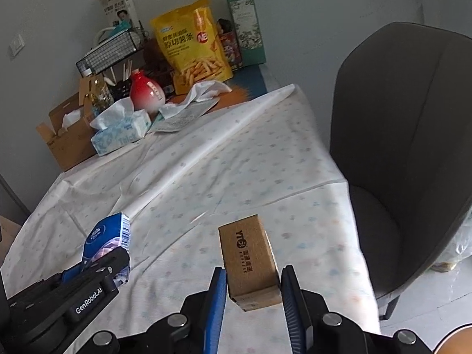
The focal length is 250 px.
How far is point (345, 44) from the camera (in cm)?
79.7
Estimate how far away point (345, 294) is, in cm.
19.4
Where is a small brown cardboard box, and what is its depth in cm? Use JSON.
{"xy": [252, 277], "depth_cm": 12.6}
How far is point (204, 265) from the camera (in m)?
0.251
